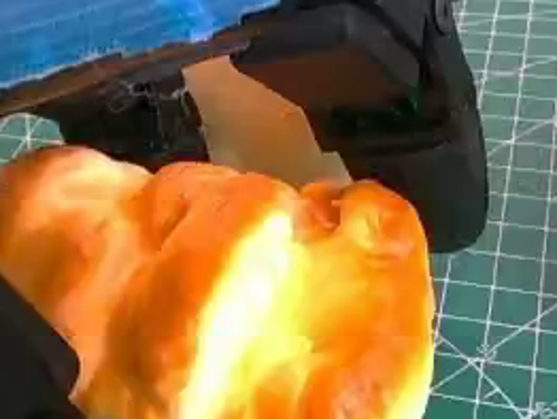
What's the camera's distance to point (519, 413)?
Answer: 15.2 centimetres
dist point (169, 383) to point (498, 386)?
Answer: 7.4 centimetres
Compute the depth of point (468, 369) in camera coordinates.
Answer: 16.1 centimetres
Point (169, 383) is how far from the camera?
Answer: 11.1 centimetres
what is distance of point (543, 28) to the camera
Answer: 24.5 centimetres
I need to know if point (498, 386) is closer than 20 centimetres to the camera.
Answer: yep
